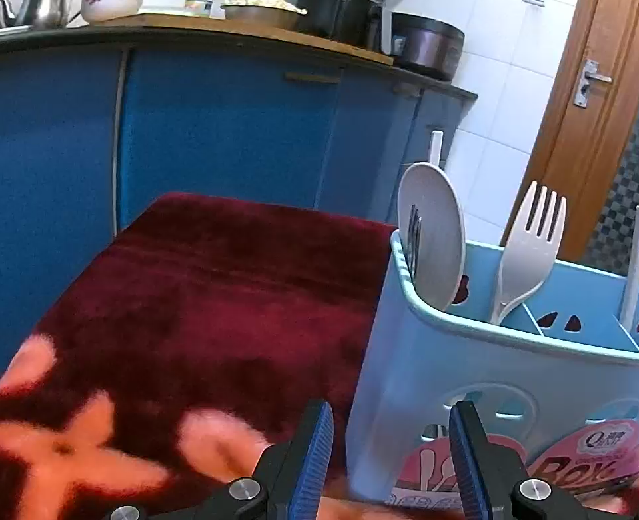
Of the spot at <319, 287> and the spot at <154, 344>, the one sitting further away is the spot at <319, 287>.
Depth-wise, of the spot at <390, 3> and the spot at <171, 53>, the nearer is the spot at <171, 53>.
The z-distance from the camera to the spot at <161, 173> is 56.0cm.
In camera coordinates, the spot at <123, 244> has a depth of 32.6cm.
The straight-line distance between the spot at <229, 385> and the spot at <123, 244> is 18.1cm.
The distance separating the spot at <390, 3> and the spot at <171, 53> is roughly 129.1cm.
